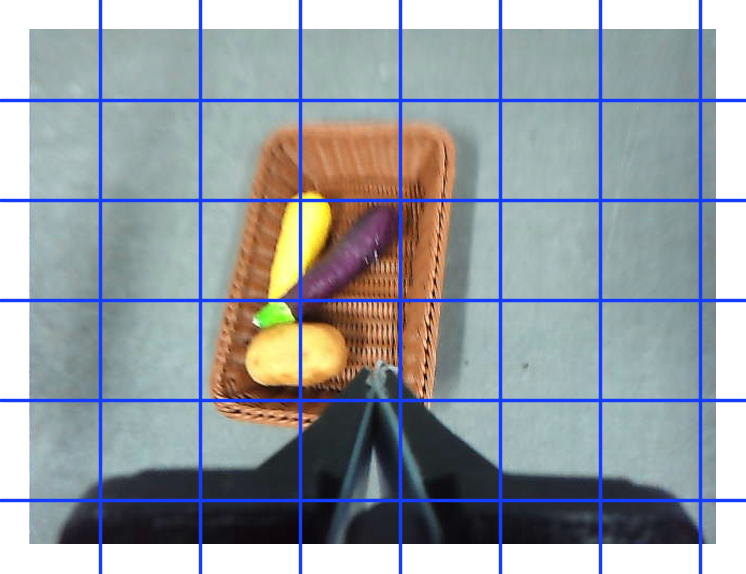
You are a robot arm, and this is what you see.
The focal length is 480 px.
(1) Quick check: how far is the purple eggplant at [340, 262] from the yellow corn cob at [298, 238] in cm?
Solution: 5.3
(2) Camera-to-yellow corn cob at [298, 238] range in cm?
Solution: 45.3
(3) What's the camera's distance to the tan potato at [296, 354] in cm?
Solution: 40.9
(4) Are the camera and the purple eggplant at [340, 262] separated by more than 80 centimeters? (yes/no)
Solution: no
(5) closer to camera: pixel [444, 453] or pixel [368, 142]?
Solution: pixel [444, 453]
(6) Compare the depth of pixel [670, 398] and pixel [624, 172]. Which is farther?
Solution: pixel [624, 172]
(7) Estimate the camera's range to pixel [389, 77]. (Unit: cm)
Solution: 56.1
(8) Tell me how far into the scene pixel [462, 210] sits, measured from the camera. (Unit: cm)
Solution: 49.6
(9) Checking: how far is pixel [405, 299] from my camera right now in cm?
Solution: 46.8
